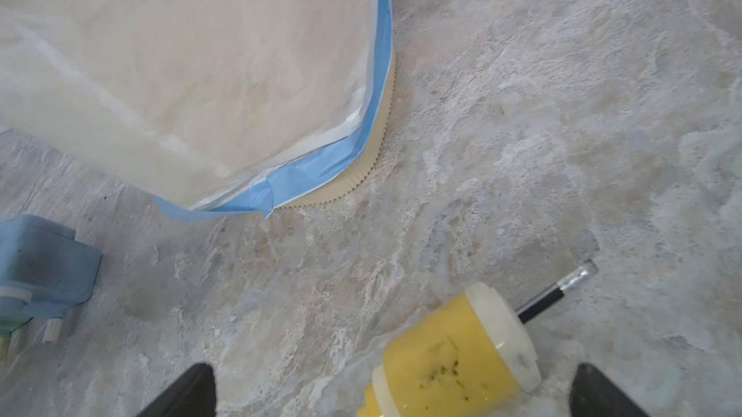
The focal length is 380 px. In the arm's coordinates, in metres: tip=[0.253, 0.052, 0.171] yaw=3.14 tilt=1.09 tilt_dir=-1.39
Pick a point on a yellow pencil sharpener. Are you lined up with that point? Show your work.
Yellow pencil sharpener: at (450, 380)
Where the gripper would land if lowered vertically: (473, 411)
Offset right in the image ≈ -0.007 m
Offset up in the image ≈ 0.010 m
Image right, in the arm's axes = (cos(yaw), sin(yaw)) = (cos(3.14), sin(3.14)) = (-1.000, 0.002)
Image up, in the arm's axes = (-sin(yaw), cos(yaw)) = (-0.002, -1.000)
Move = offset right · image right + offset up · image up = -0.007 · (-1.000, 0.002) + 0.010 · (-0.002, -1.000) = (0.007, -0.010) m
Target = tip + move = (0.253, 0.052) + (0.007, -0.010) = (0.260, 0.042) m
Length of the move = √(0.007² + (-0.010)²) = 0.012 m
Lined up (within 0.02 m)? 0.012 < 0.02, so yes
